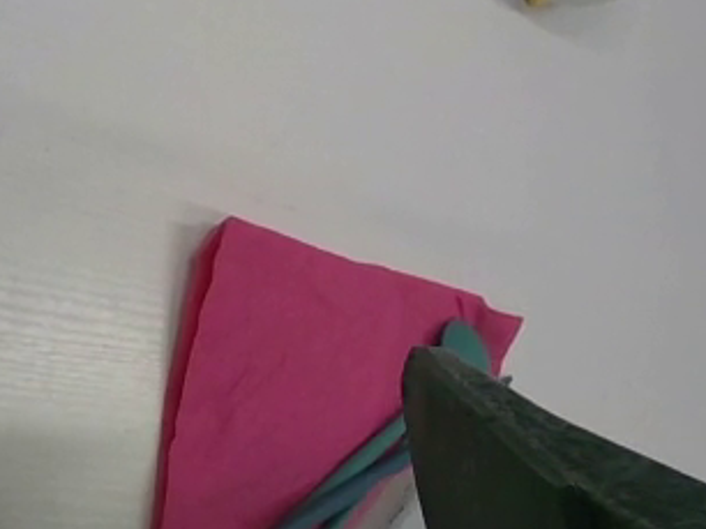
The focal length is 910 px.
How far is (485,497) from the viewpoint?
11.5 centimetres

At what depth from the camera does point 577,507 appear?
0.09m

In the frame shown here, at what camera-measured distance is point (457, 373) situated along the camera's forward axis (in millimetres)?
131

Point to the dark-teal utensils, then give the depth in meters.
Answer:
(347, 495), 0.384 meters

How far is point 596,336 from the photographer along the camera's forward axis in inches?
21.80

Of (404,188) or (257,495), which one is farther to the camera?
(404,188)

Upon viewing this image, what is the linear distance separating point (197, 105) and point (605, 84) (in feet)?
1.08

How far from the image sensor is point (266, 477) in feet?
1.18

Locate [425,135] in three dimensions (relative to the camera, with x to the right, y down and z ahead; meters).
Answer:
(0.035, -0.064, 0.459)

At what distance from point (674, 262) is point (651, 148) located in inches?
3.01

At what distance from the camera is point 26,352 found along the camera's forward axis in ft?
0.95

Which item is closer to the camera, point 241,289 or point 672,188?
point 241,289

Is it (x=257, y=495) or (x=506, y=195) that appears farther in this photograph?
(x=506, y=195)

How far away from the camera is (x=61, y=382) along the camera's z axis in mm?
298

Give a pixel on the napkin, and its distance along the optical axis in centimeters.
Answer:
(259,437), 35.7 centimeters

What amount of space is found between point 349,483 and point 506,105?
23.5cm

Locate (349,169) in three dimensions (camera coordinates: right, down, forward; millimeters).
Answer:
(-3, -43, 415)

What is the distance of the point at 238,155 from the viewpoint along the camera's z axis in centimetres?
36.8

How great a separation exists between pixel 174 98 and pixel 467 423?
25.4cm
